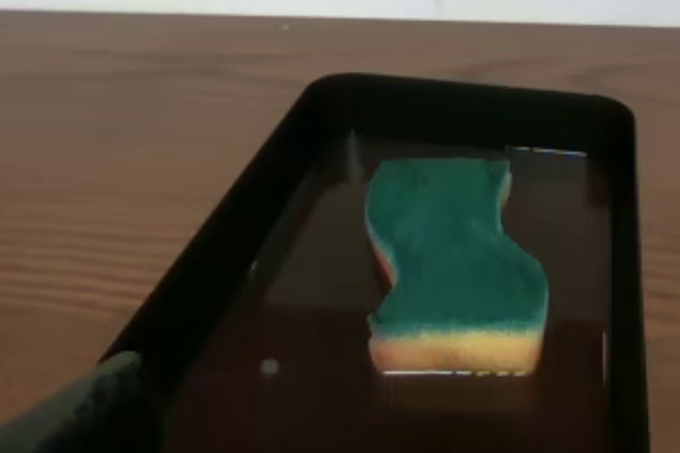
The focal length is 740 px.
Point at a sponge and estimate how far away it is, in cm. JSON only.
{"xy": [459, 322], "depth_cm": 28.6}
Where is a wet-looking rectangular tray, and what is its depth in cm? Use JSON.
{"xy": [332, 449], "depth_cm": 27.1}
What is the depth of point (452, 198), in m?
0.354
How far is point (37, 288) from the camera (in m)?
0.348
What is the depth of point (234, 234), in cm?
34.3
